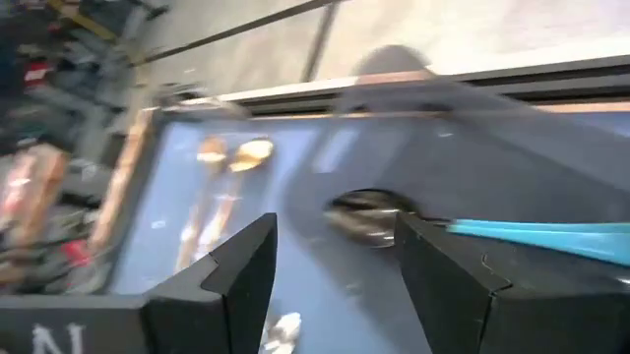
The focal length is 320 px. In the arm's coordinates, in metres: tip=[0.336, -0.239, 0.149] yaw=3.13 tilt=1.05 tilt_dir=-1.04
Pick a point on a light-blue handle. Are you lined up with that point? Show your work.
Light-blue handle: pixel (604, 246)
Going straight down, the gripper lands at: (477, 279)
Offset right in the picture ≈ 0.066 m
Offset up in the picture ≈ 0.008 m
Picture right, in the arm's axes = (cos(yaw), sin(yaw)) = (cos(3.13), sin(3.13)) = (-1.000, 0.012)
Picture up, in the arm's axes = (-sin(yaw), cos(yaw)) = (-0.012, -1.000)
Move = offset right × picture right + offset up × picture up = 0.066 × (-1.000, 0.012) + 0.008 × (-0.012, -1.000) = (-0.066, -0.007) m
Goal = tip + move = (0.336, -0.239) + (-0.066, -0.007) = (0.270, -0.246) m
Distance to move = √((-0.066)² + (-0.007)²) = 0.066 m
Lined up (within 0.02 m)? 0.066 ≥ 0.02, so no
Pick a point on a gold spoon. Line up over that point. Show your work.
Gold spoon: pixel (254, 151)
Going straight down, the gripper lands at: (477, 279)
Offset right in the picture ≈ -0.208 m
Offset up in the picture ≈ 0.167 m
Picture right, in the arm's axes = (cos(yaw), sin(yaw)) = (cos(3.13), sin(3.13)) = (-1.000, 0.012)
Picture up, in the arm's axes = (-sin(yaw), cos(yaw)) = (-0.012, -1.000)
Move = offset right × picture right + offset up × picture up = -0.208 × (-1.000, 0.012) + 0.167 × (-0.012, -1.000) = (0.206, -0.169) m
Goal = tip + move = (0.336, -0.239) + (0.206, -0.169) = (0.542, -0.408) m
Distance to move = √(0.206² + (-0.169)²) = 0.266 m
Lined up before the move (within 0.02 m)? 0.266 ≥ 0.02, so no
